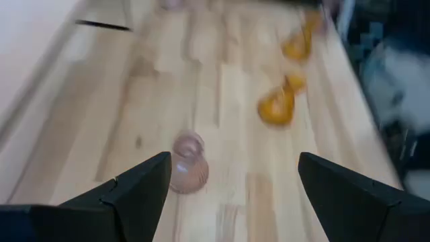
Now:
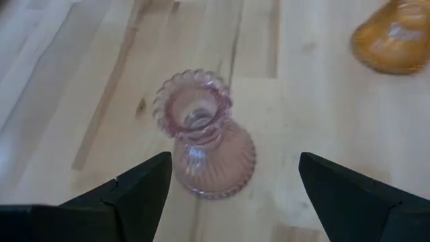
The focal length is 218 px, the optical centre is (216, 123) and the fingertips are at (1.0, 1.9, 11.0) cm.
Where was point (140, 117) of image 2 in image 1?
[139, 147]
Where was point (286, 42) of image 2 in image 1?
[224, 105]
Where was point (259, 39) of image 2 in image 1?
[209, 102]
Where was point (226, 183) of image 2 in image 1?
[194, 184]
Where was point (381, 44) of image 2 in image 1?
[273, 108]
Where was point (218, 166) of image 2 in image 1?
[191, 176]
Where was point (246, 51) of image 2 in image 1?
[202, 109]
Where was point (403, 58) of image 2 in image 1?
[282, 115]
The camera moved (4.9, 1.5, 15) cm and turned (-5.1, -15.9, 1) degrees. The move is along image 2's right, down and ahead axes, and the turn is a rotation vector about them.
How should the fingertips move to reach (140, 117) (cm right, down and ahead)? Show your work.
Match in image 1: (139, 147)
Lens distortion: small
Corrected for the turn = (139, 147) rotated by (5.1, 15.9, -1) degrees = (203, 127)
Disparity in x = 203 − 140 = 63 px
Pixels from centre = 203 − 216 = -13 px
Depth = (focal length × move right − pixels from centre × move ahead) / disparity = (218 × 4.9 − (-13) × 15) / 63 = (1068.2 − (-195)) / 63 = 1263.2 / 63 = 20.1 cm
Right of the camera = (x − centre x) × depth / focal length = (140 − 216) × 20.1 / 218 = -7.0 cm
Down from the camera = (y − centre y) × depth / focal length = (117 − 123) × 20.1 / 218 = -0.6 cm
Offset = (right, down, depth) − fingertips = (-7.0, -0.6, 20.1) − (1.0, 1.9, 11.0) = (-8.0, -2.5, 9.1) cm
Between the fingers? no
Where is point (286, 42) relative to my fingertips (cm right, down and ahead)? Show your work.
Match in image 1: (224, 105)
Lens distortion: small
Corrected for the turn = (224, 105) rotated by (5.1, 15.9, -1) degrees = (287, 83)
Disparity in y = 83 − 42 = 41 px
Pixels from centre = 83 − 123 = -40 px
Depth = (focal length × move down − pixels from centre × move ahead) / disparity = (218 × 1.5 − (-40) × 15) / 41 = (327 − (-600)) / 41 = 927 / 41 = 22.6 cm
Right of the camera = (x − centre x) × depth / focal length = (286 − 216) × 22.6 / 218 = 7.3 cm
Down from the camera = (y − centre y) × depth / focal length = (42 − 123) × 22.6 / 218 = -8.4 cm
Offset = (right, down, depth) − fingertips = (7.3, -8.4, 22.6) − (1.0, 1.9, 11.0) = (6.3, -10.3, 11.6) cm
Between the fingers? no
